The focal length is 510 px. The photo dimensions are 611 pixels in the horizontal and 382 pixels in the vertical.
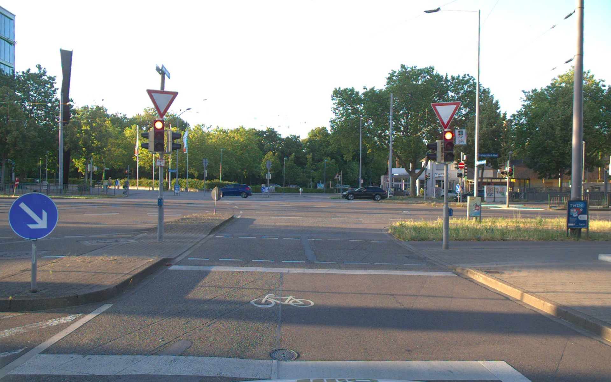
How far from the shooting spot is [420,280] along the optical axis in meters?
9.29

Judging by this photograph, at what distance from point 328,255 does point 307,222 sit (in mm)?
9919

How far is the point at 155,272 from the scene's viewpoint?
30.5 ft

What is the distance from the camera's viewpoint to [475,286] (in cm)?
869

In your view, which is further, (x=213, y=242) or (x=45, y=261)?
(x=213, y=242)

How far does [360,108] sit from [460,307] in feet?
209

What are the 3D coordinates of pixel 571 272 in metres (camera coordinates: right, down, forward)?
(4.80, 1.49, 9.47)

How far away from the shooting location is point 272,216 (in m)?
25.2

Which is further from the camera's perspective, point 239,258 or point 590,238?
point 590,238

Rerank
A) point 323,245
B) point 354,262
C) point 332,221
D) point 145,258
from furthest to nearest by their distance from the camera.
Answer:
point 332,221
point 323,245
point 354,262
point 145,258

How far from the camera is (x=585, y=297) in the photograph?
23.5ft

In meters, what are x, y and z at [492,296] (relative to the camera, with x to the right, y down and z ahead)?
(2.79, 1.58, 7.88)

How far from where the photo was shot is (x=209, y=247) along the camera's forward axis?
1332cm

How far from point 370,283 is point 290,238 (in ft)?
25.0

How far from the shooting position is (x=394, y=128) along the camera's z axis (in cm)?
6565

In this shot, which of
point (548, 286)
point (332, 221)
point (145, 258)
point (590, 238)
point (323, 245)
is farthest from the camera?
point (332, 221)

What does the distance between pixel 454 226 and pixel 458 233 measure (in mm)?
3046

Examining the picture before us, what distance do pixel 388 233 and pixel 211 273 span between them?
1043 centimetres

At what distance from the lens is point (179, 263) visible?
10520 millimetres

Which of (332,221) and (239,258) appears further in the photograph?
(332,221)

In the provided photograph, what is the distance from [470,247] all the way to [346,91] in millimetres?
54925

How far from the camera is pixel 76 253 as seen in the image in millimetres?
11755

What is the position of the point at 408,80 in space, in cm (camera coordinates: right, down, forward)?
(1237, -1296, 6507)
